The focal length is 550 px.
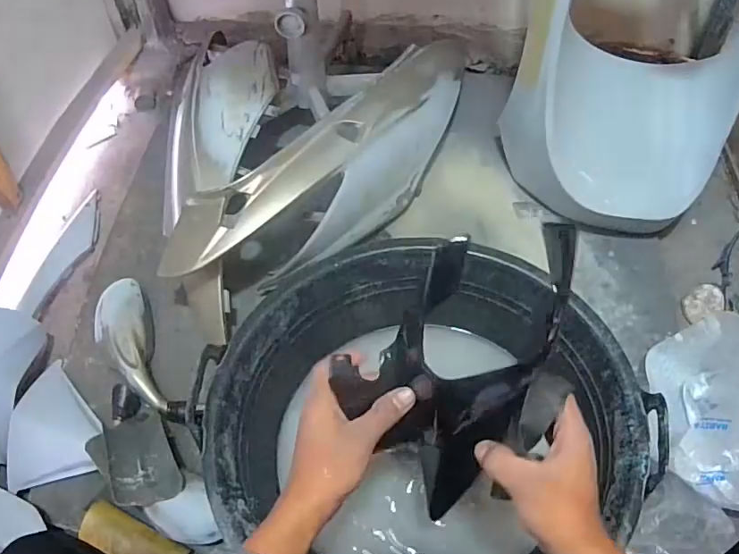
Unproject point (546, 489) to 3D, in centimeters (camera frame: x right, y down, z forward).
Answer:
(11.8, 14.5, 34.0)

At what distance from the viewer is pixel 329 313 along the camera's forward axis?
66.9 centimetres

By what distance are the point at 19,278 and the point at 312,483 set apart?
29.17 inches

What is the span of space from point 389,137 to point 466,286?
290 millimetres

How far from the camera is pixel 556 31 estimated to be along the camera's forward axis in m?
0.698

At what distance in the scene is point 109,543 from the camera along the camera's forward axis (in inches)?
22.11

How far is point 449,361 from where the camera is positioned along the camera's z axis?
697 mm

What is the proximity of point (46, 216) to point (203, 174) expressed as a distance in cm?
43.1

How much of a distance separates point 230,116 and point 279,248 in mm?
226

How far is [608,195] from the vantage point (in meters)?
0.806

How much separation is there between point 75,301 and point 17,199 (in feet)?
0.719

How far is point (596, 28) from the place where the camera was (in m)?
1.029

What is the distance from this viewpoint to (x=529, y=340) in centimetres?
67.2

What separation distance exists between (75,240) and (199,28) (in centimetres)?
58.3

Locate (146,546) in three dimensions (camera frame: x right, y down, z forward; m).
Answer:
(-0.278, 0.332, 0.581)

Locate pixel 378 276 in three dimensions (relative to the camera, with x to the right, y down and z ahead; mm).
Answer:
(11, -1, 694)

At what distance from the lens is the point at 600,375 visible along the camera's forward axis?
1.913ft

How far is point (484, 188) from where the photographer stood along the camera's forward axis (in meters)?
0.942
